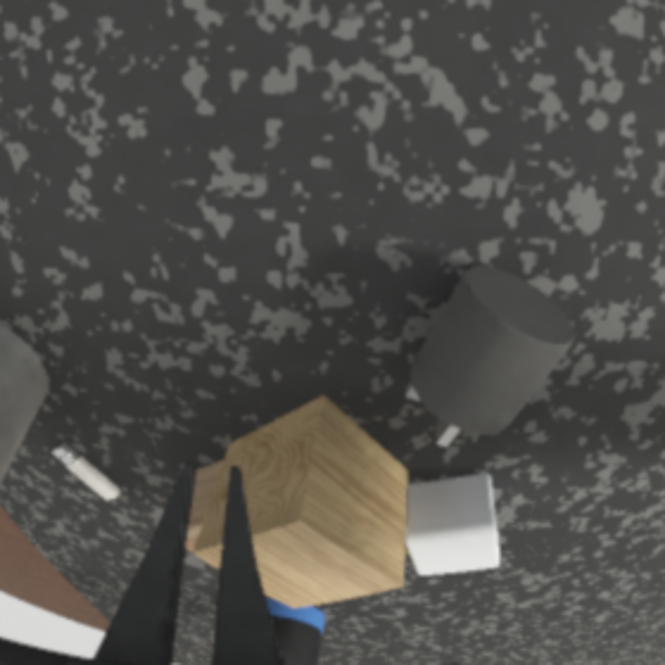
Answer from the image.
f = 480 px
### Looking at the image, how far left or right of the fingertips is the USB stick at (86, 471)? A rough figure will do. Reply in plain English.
My estimate is 4 inches left.

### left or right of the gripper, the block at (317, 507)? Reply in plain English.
Looks like right.

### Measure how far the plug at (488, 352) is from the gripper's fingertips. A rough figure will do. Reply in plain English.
I'd put it at 3 inches.

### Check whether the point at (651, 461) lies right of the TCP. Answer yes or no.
yes

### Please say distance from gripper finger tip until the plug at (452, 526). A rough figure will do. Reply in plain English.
5 inches.

